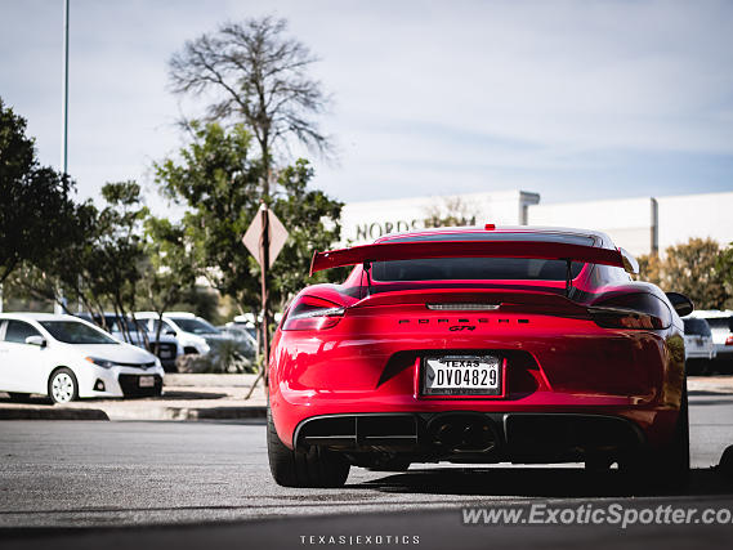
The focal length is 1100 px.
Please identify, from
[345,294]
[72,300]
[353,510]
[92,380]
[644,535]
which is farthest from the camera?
[72,300]

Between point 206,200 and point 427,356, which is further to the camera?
point 206,200

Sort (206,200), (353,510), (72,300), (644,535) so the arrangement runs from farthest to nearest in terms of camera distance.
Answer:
1. (72,300)
2. (206,200)
3. (353,510)
4. (644,535)

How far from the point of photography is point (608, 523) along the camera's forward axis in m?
4.52

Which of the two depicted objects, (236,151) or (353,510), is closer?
(353,510)

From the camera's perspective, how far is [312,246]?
25.4m

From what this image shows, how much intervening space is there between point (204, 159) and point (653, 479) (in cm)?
1971

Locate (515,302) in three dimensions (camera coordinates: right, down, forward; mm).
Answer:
(732, 132, 5407)

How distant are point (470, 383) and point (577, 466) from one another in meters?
3.18

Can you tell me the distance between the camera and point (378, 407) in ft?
17.9

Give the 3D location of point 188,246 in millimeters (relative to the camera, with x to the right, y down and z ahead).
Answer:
(-4164, -664, 25817)

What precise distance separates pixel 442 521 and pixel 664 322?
186 cm

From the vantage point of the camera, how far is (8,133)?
1551cm

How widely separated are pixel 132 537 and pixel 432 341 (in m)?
1.93

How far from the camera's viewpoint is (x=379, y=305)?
5586 mm

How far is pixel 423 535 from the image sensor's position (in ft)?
13.3

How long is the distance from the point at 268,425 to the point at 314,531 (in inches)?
84.9

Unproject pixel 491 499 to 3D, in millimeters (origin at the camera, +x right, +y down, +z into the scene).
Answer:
(626, 1124, 5535)

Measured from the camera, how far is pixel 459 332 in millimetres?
5358

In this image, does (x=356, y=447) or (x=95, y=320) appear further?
(x=95, y=320)

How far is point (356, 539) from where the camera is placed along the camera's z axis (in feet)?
13.3

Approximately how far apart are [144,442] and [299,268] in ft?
50.6

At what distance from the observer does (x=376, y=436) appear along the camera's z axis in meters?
5.50
